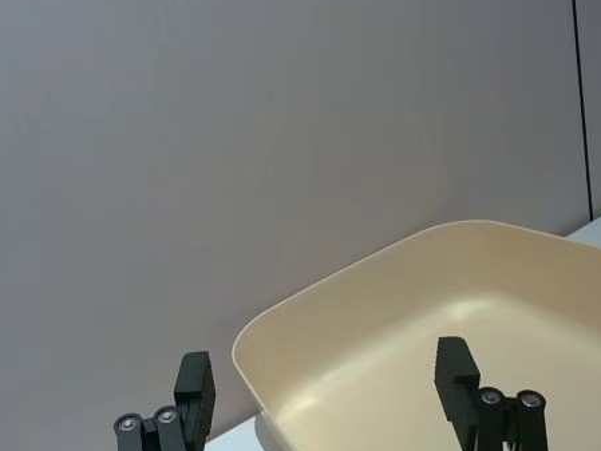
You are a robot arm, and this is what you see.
**Find the distance between the point at column 190, row 392 and the camera.**
159 mm

**Tell me the distance between the point at column 324, row 307 and the point at column 190, row 392.**
258 mm

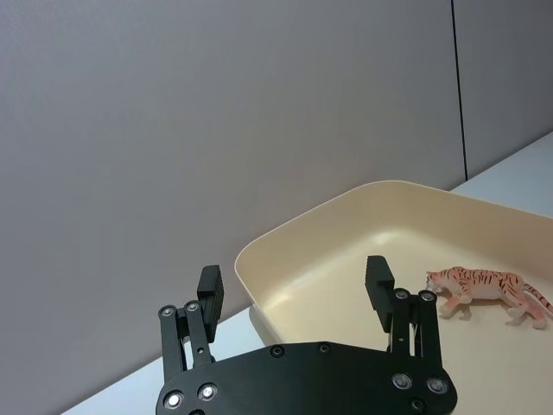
**Find the distance between the point at column 407, row 394 and the camera.**
104 mm

**Tell me the distance between the point at column 142, row 50 and the point at column 128, row 121.**
63 mm

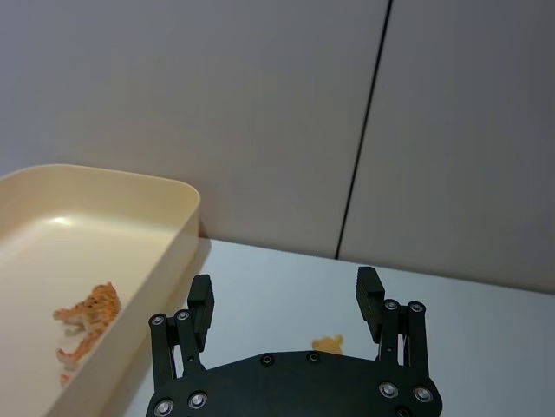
**Find the distance between the point at column 135, row 49 and the camera.**
379 mm

**Tell me the distance between the point at column 135, row 49 and the point at column 228, row 296.**
300 mm

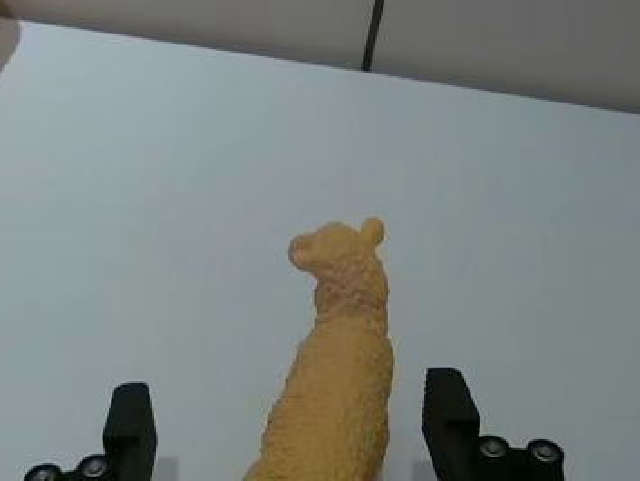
**Find the distance between the point at column 96, row 224 and the camera.**
272 mm

**Tell me the distance between the point at column 6, row 91 and the point at column 96, row 224.**
89 mm

